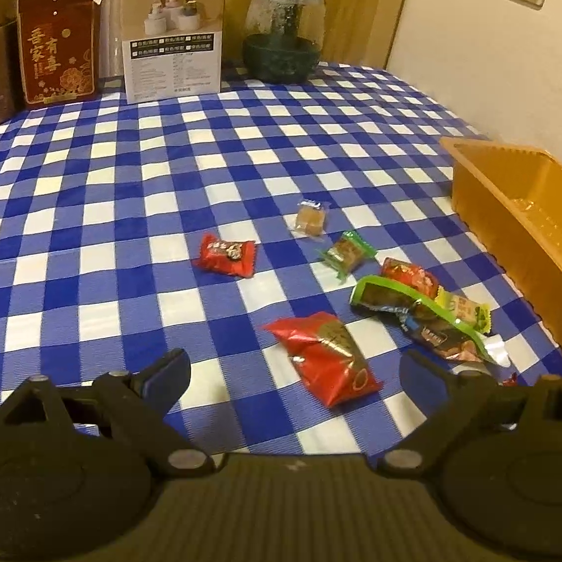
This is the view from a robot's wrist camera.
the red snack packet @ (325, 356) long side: 5.4 cm.
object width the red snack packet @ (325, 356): 3.6 cm.
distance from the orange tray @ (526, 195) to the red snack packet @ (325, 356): 38.4 cm.
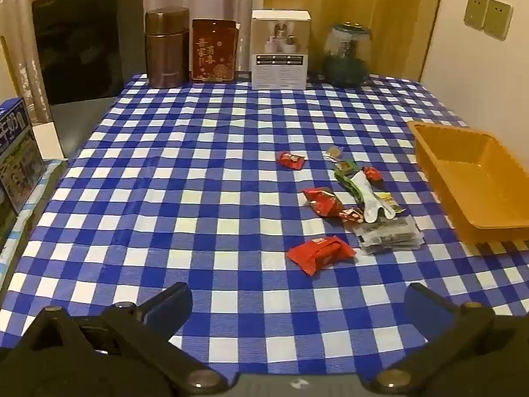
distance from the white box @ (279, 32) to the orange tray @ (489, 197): 56.8 cm.
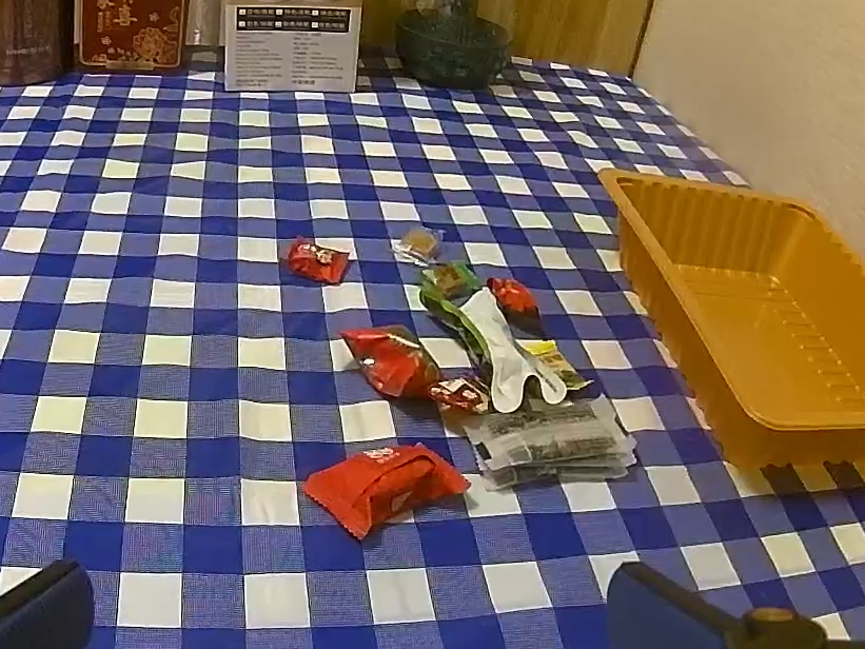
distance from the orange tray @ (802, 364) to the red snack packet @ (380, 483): 36.2 cm.
